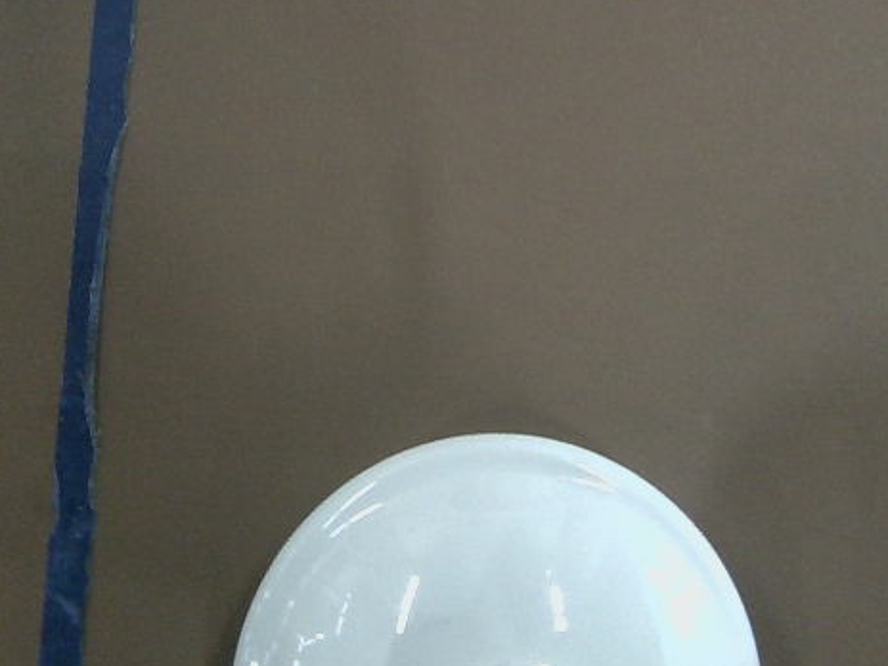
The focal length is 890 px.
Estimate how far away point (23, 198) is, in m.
0.201
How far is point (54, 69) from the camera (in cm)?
20.4
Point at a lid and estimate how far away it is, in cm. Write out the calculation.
Pixel: (492, 573)
Opposite edges: (268, 571), (726, 571)
Apparent size = 726 - 268 = 458 px
Real size ≈ 9.9 cm
Distance from the camera = focal length * real size / apparent size = 890 * 9.9 / 458 = 19.2 cm
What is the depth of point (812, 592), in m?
0.197
